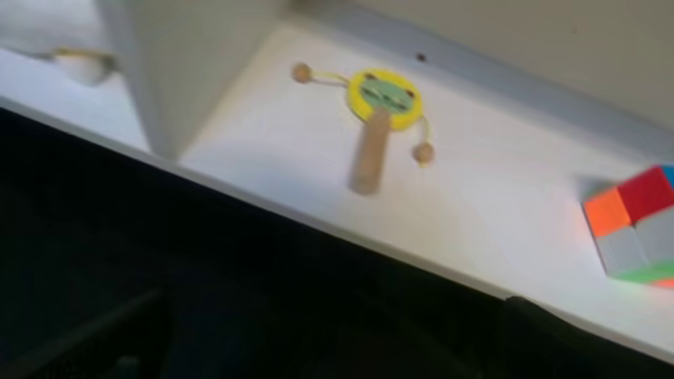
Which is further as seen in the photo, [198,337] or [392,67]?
[392,67]

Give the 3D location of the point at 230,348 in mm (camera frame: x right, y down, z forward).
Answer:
(-67, 99, 218)

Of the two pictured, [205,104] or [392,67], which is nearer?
[205,104]

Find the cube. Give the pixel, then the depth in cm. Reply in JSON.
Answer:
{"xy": [637, 227], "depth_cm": 18.9}

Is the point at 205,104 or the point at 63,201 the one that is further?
the point at 63,201

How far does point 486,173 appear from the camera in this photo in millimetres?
225

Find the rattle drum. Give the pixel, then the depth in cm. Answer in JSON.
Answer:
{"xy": [381, 116], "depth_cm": 21.3}

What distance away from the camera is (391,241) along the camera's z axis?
0.184m

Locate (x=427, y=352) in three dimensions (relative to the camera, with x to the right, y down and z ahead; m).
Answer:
(0.065, 0.114, 0.245)

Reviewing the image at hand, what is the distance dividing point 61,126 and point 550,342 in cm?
23.3

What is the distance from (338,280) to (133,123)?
0.167 metres

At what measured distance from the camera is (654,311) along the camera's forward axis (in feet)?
0.659

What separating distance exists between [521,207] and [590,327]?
0.074 meters

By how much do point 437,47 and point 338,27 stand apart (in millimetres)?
83

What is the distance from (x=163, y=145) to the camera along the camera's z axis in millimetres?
168

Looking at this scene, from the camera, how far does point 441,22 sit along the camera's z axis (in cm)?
27.3

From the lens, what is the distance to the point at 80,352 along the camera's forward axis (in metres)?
0.066

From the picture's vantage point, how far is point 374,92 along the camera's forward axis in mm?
225

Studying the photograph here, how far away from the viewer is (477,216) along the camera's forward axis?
0.674ft
